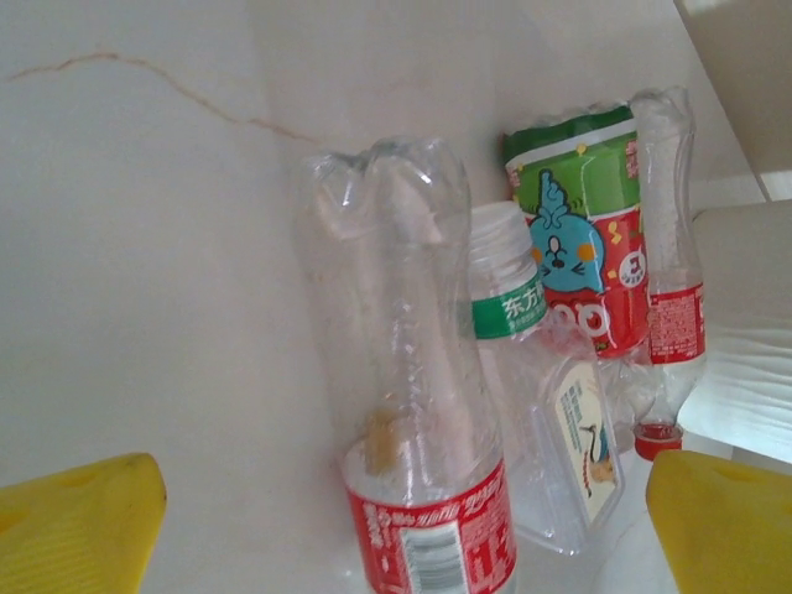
Moving the green-and-red cartoon label at x=576, y=248 over to the red label at x=436, y=540 requires a horizontal shift in the frame to the left.
Vertical direction in the photo, the green-and-red cartoon label at x=576, y=248 to the red label at x=436, y=540: down.
